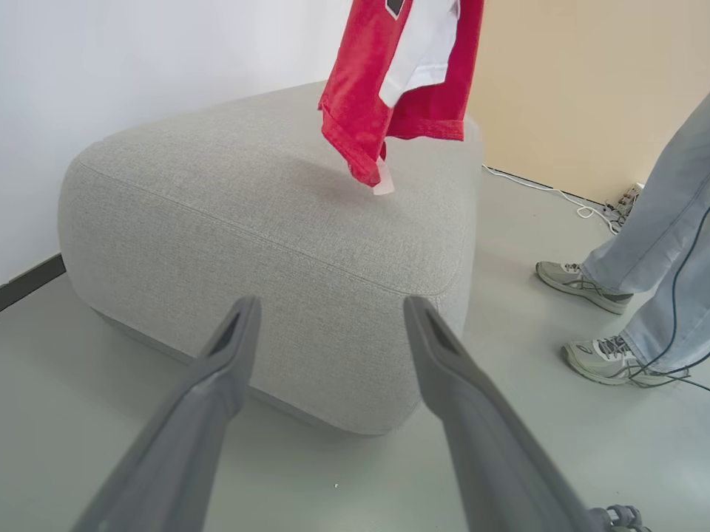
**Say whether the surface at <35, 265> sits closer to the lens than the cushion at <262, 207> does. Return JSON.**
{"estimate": false}

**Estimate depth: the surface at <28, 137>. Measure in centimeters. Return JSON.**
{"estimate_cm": 53.8}

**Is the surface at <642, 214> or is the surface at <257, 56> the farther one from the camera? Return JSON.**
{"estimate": "surface at <257, 56>"}

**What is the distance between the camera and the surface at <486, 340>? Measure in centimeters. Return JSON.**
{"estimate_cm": 84.5}

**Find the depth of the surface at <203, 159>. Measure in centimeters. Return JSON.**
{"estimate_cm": 43.7}

